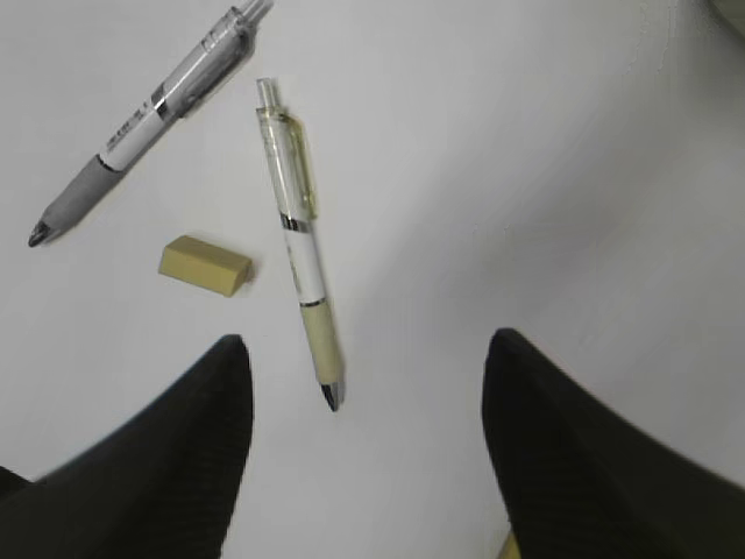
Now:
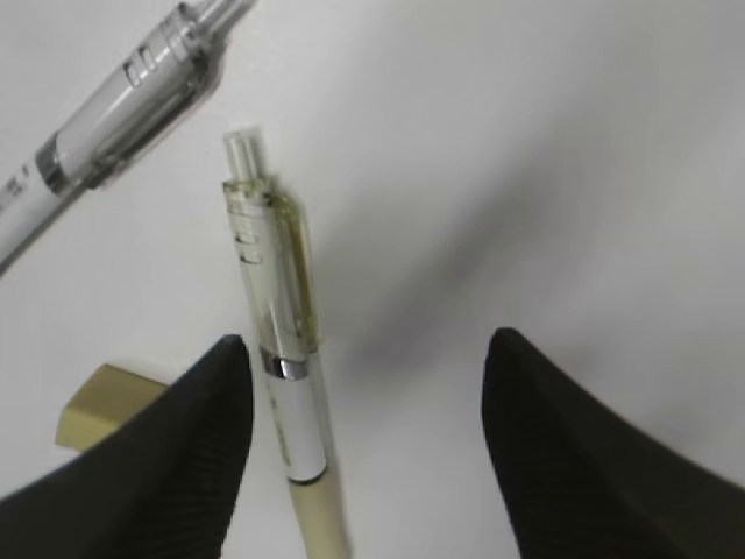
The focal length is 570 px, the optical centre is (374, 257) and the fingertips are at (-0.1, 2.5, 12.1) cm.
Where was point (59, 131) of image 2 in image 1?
[165, 81]
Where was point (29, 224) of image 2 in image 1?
[146, 137]
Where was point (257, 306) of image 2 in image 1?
[278, 183]
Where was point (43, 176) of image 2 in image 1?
[155, 107]
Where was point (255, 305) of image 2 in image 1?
[277, 185]
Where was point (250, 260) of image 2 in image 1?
[273, 154]
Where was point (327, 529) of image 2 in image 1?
[325, 340]
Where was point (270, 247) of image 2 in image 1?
[285, 146]
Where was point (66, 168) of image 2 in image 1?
[169, 102]
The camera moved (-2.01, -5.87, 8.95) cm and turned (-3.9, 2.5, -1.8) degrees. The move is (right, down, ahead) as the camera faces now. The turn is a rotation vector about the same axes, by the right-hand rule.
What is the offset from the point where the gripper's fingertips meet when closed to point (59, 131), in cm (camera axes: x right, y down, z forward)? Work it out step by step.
Same point in image 1: (165, 81)
Lens distortion: small
Without the rotation = (165, 81) rotated by (3.9, -2.5, 1.8) degrees = (137, 27)
Parallax in y = 27 − 131 = -104 px
Pixels from centre = 27 − 257 = -230 px
Depth = (focal length × move down − pixels from centre × move ahead) ÷ parallax = (570 × (-5.87) − (-230) × 8.95) ÷ (-104) = (-3345.9 − (-2058.5)) ÷ (-104) = -1287.4 ÷ (-104) = 12.4 cm
Right of the camera = (x − centre x) × depth ÷ focal length = (59 − 374) × 12.4 ÷ 570 = -6.9 cm
Down from the camera = (y − centre y) × depth ÷ focal length = (131 − 257) × 12.4 ÷ 570 = -2.7 cm
From the fingertips = (right, down, depth) − fingertips = (-6.9, -2.7, 12.4) − (-0.1, 2.5, 12.1) = (-6.8, -5.2, 0.3) cm
Between the fingers? no
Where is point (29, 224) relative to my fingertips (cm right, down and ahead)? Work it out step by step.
Same point in image 1: (146, 137)
Lens distortion: small
Without the rotation = (146, 137) rotated by (3.9, -2.5, 1.8) degrees = (117, 85)
Parallax in y = 85 − 224 = -139 px
Pixels from centre = 85 − 257 = -172 px
Depth = (focal length × move down − pixels from centre × move ahead) ÷ parallax = (570 × (-5.87) − (-172) × 8.95) ÷ (-139) = (-3345.9 − (-1539.4)) ÷ (-139) = -1806.5 ÷ (-139) = 13.0 cm
Right of the camera = (x − centre x) × depth ÷ focal length = (29 − 374) × 13.0 ÷ 570 = -7.9 cm
Down from the camera = (y − centre y) × depth ÷ focal length = (224 − 257) × 13.0 ÷ 570 = -0.8 cm
From the fingertips = (right, down, depth) − fingertips = (-7.9, -0.8, 13.0) − (-0.1, 2.5, 12.1) = (-7.8, -3.3, 0.9) cm
Between the fingers? no
